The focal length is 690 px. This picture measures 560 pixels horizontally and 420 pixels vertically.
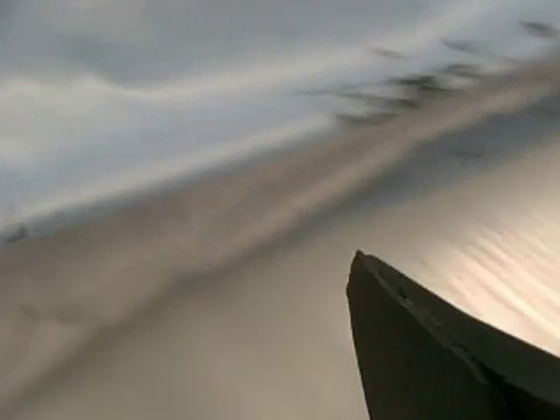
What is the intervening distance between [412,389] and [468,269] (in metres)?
0.18

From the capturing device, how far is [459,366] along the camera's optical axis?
0.304ft

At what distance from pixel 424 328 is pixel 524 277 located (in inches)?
7.57

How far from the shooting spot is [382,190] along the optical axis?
0.30m

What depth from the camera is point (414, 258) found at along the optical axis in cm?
29.2

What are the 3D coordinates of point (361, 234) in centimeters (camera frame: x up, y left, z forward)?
(-1.0, -3.4, 29.7)

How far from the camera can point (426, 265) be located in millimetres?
291

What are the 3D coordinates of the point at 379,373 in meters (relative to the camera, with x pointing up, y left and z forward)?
(-0.031, -0.018, 0.132)

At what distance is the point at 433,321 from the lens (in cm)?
10.9

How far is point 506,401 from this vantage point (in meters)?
0.08

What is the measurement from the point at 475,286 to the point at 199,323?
4.62 inches

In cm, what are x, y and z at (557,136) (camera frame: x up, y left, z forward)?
(3.0, -11.2, 29.1)

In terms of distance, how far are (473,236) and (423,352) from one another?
0.630 feet

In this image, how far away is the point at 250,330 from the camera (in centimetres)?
30.0

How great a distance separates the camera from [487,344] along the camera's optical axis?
100mm

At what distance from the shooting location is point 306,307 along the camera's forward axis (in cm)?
29.7
